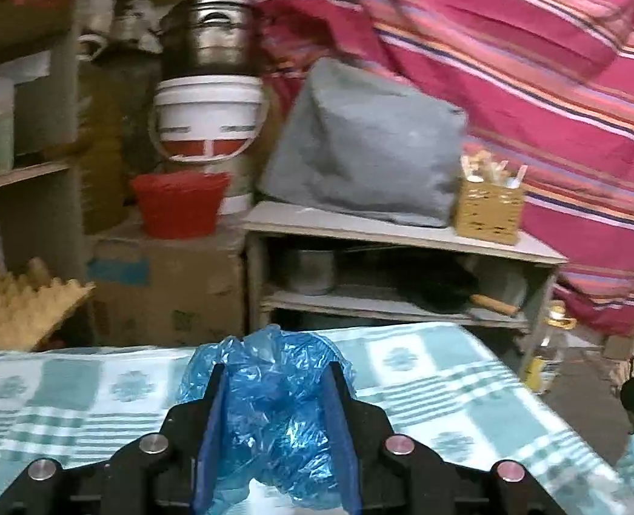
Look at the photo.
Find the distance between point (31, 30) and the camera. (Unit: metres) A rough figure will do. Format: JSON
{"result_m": 0.46}
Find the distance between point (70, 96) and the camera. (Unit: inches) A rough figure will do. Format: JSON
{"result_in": 22}
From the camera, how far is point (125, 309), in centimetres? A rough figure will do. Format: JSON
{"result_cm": 72}
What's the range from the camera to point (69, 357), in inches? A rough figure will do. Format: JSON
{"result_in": 14}
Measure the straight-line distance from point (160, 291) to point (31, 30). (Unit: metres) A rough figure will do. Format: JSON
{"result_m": 0.62}
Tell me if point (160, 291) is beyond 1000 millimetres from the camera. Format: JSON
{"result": false}
